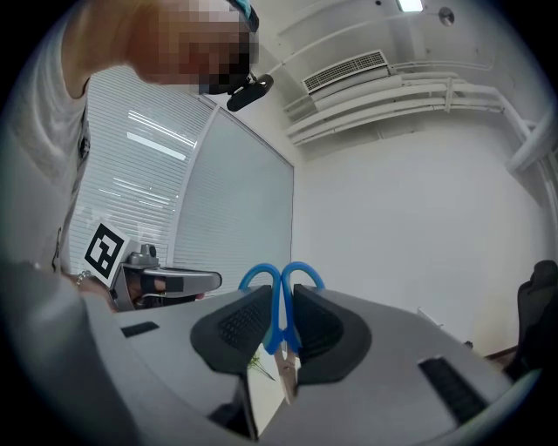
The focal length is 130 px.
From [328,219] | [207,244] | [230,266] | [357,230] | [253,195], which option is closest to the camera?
[207,244]

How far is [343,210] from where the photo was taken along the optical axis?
1.33 m

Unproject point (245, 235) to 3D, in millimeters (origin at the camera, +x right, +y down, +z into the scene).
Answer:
(-259, 105, 958)

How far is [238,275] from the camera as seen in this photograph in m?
0.88

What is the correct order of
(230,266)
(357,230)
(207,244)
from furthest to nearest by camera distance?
(357,230) > (230,266) > (207,244)

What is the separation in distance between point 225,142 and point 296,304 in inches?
43.15

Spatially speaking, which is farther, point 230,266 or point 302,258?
point 302,258

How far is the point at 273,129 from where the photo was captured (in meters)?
1.30

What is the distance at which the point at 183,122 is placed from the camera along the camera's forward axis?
0.62 metres

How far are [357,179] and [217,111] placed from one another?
1.48 m

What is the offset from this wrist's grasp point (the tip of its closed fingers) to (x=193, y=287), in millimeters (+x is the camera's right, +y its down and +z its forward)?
(-105, 32, 35)

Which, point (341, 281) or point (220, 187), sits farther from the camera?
point (341, 281)

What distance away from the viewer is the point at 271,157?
4.120ft

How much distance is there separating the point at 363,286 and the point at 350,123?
1701mm

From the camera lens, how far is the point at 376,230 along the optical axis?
108.6cm

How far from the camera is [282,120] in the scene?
144.5 cm

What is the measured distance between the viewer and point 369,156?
124.9cm

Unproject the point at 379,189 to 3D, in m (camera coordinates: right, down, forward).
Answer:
(1.003, -0.325, 1.130)

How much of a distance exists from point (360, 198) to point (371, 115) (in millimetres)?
915

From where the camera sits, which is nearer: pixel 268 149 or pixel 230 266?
pixel 230 266

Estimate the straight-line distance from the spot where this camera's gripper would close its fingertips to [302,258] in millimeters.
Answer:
1446

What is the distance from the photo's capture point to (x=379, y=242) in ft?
3.42

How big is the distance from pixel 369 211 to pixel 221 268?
137.8cm

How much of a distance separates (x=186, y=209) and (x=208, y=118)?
70.1cm

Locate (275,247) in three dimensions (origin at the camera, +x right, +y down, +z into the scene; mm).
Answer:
(-48, 243, 1201)

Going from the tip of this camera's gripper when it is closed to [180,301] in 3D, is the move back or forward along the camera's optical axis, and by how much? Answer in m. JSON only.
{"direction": "forward", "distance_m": 0.042}

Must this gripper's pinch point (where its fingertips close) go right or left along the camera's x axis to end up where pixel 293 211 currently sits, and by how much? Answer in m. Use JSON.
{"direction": "right", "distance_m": 0.153}
